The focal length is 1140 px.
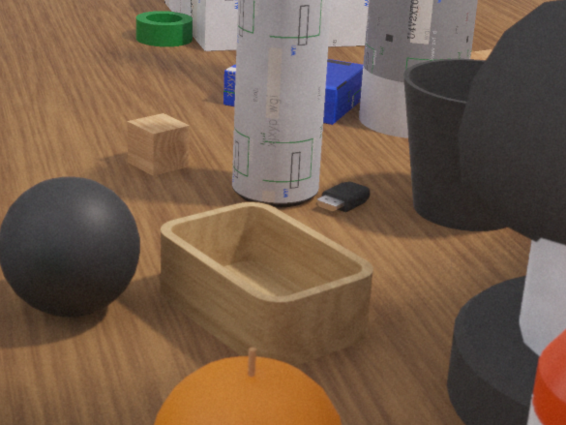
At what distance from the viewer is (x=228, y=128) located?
2.642ft

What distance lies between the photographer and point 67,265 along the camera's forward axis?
20.09 inches

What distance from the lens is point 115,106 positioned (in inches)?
32.88

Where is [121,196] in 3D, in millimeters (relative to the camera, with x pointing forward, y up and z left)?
(686, 10, 97)

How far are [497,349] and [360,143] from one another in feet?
1.109

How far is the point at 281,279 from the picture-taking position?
589mm

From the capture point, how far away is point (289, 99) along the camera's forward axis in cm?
65.0

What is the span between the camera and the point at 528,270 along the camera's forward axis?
18.84 inches

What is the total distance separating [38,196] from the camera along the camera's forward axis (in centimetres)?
52.1

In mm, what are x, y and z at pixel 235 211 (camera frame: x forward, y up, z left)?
(590, 0, 25)

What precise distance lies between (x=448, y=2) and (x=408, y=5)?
1.05 inches

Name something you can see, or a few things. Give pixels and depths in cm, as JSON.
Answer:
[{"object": "can", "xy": [280, 84], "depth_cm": 64.6}, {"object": "block", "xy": [158, 144], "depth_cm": 71.1}, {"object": "plug", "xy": [343, 197], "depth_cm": 67.6}]

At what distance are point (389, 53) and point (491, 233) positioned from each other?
7.17 inches

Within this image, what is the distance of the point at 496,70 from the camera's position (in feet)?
1.480
